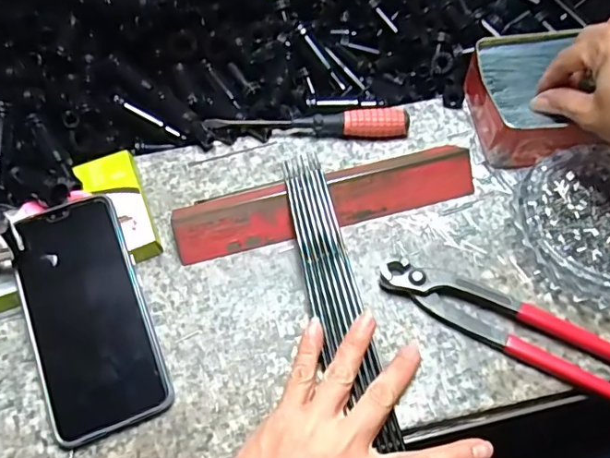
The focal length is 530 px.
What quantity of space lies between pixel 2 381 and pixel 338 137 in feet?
1.019

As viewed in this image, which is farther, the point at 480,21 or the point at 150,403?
the point at 480,21

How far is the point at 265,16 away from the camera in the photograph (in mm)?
484

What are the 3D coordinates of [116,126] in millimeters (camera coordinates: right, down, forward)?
(-160, -87, 450)

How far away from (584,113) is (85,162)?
37.3cm

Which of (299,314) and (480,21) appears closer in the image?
(299,314)

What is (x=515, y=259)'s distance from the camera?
39.1 cm

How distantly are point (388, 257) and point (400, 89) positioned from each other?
0.183 metres

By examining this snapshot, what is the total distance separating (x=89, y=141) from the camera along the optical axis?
1.421 feet

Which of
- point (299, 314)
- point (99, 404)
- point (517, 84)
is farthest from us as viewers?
point (517, 84)

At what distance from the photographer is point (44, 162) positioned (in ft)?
1.342

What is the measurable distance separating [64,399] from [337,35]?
37.8 centimetres

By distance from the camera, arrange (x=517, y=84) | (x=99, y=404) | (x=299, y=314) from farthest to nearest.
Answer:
(x=517, y=84), (x=299, y=314), (x=99, y=404)

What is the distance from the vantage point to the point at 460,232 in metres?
0.403

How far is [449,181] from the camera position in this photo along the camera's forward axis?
415 millimetres

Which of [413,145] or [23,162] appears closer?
[23,162]

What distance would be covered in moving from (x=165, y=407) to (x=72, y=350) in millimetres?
72

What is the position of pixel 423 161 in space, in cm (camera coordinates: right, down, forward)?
(9.0, -5.2, 40.5)

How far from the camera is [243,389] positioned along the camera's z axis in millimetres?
349

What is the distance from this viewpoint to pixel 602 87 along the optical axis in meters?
0.346

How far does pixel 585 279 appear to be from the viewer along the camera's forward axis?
35.2 cm

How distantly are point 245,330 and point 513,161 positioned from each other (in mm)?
249

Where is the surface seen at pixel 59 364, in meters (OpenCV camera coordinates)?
(-0.159, 0.087, 0.343)
